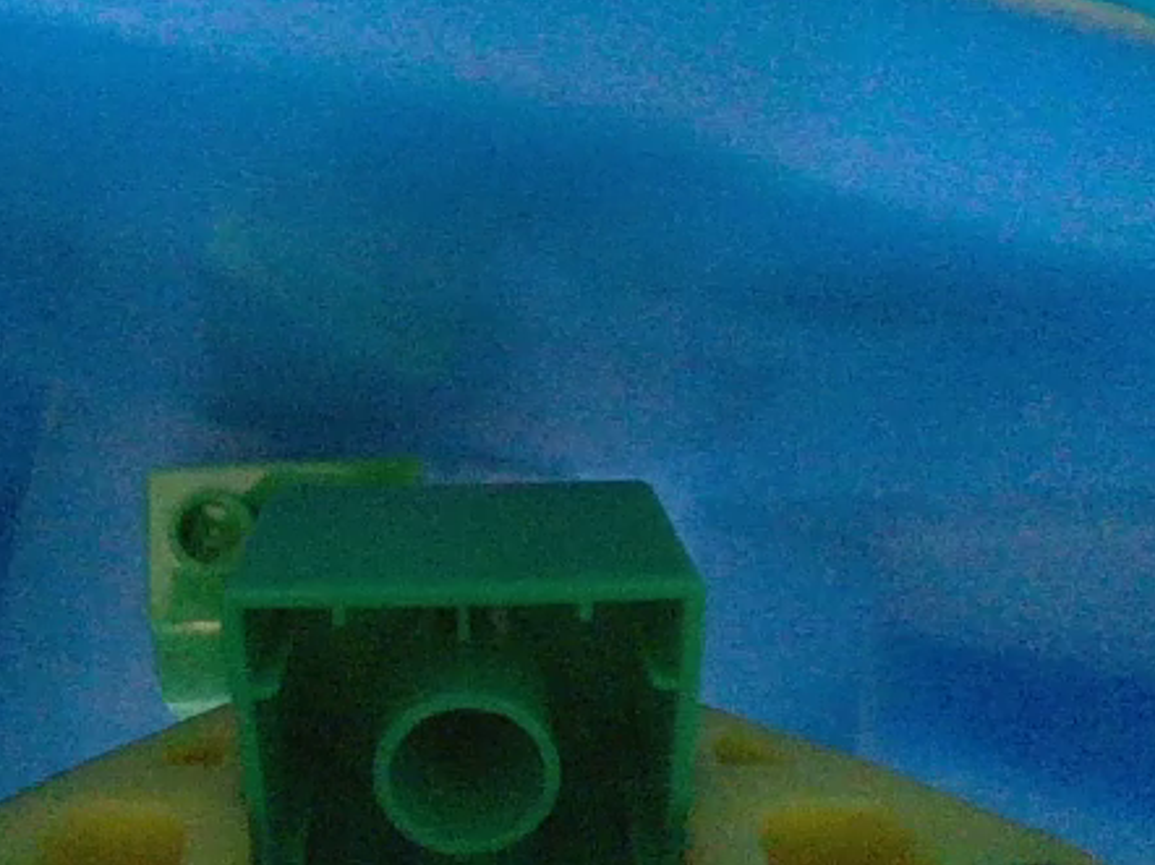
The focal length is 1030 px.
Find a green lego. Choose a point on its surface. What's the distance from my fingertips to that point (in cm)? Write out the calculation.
Where the fingertips would meet: at (474, 759), depth ≈ 9.3 cm
Green lego: at (463, 662), depth ≈ 7.4 cm
Forward = object depth - fingertip depth = 7.4 - 9.3 = -1.9 cm
Right of the fingertips ≈ -0.1 cm
Down from the fingertips ≈ -1.4 cm
Straight-line distance = √(forward² + right² + down²) = √((-1.9)² + (-0.1)² + (-1.4)²) = 2.4 cm
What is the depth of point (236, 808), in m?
0.071
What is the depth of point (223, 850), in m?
0.066
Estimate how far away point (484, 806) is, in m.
0.075
